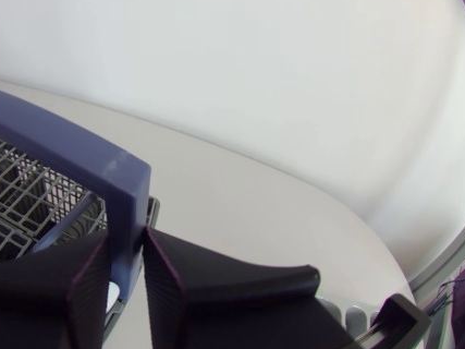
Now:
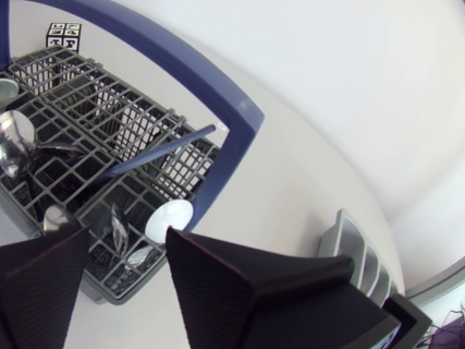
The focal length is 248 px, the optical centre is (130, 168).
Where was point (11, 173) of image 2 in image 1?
moved
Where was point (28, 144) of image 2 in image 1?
moved
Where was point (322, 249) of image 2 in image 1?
hidden
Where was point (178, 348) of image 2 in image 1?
out of view
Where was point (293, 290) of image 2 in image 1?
on the gripper
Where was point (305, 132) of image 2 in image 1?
[231, 170]
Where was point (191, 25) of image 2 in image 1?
[61, 79]
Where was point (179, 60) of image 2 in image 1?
moved
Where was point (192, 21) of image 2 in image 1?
[60, 74]
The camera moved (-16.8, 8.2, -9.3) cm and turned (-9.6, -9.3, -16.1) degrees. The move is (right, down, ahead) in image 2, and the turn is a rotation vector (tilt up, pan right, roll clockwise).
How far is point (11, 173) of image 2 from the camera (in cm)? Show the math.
Same point in image 1: it moved, so can't triangulate
Estimated depth: about 13.6 cm
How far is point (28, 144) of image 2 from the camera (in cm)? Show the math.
Same point in image 1: it moved, so can't triangulate
Estimated depth: about 13.9 cm
